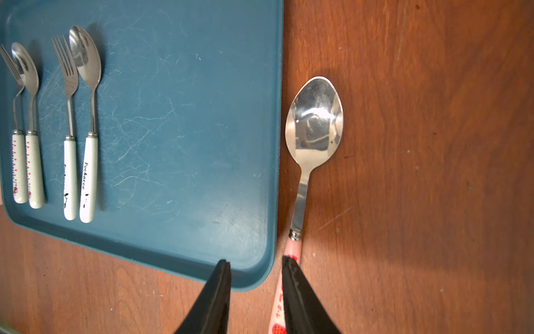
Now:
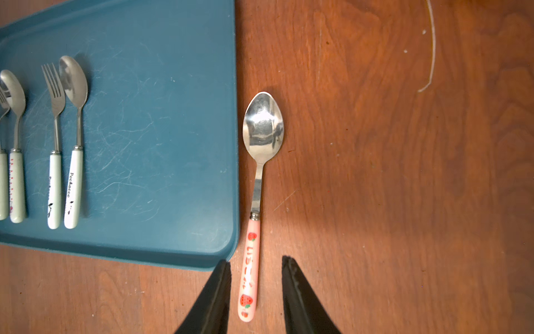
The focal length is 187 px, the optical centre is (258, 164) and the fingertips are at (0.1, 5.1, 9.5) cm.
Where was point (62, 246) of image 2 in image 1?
[80, 238]
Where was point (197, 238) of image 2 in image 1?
[222, 249]
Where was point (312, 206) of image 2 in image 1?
[372, 230]
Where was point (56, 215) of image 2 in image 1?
[72, 206]
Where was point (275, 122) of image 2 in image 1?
[332, 118]
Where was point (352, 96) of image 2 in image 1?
[449, 86]
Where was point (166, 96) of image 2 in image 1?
[190, 78]
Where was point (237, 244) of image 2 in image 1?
[272, 264]
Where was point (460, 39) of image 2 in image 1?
out of view
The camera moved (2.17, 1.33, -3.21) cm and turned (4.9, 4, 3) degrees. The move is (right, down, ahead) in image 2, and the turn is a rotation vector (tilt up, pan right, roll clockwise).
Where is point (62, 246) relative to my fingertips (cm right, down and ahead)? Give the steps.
Match in image 1: (80, 238)
Lens distortion: small
Without the rotation = (80, 238) rotated by (-4.9, -4, -3) degrees = (50, 275)
Disparity in y = 275 - 246 = 29 px
Pixels from centre = 275 - 164 = 111 px
Depth = (focal length · move down - pixels from centre · move ahead) / disparity = (187 · 1.33 - 111 · (-3.21)) / 29 = (248.71 - (-356.31)) / 29 = 605.02 / 29 = 20.9 cm
Right of the camera ≈ -22.0 cm
Down from the camera ≈ 8.6 cm
Offset = (right, down, depth) - fingertips = (-22.0, 8.6, 20.9) - (0.1, 5.1, 9.5) = (-22.1, 3.5, 11.4) cm
Is that point where the fingertips would close? no
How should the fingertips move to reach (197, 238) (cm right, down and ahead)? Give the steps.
Match in image 1: (222, 249)
Lens distortion: small
Without the rotation = (222, 249) rotated by (-4.9, -4, -3) degrees = (212, 273)
Disparity in y = 273 - 238 = 35 px
Pixels from centre = 273 - 164 = 109 px
Depth = (focal length · move down - pixels from centre · move ahead) / disparity = (187 · 1.33 - 109 · (-3.21)) / 35 = (248.71 - (-349.89)) / 35 = 598.6 / 35 = 17.1 cm
Right of the camera ≈ -5.6 cm
Down from the camera ≈ 6.3 cm
Offset = (right, down, depth) - fingertips = (-5.6, 6.3, 17.1) - (0.1, 5.1, 9.5) = (-5.7, 1.2, 7.6) cm
Is that point where the fingertips would close? no
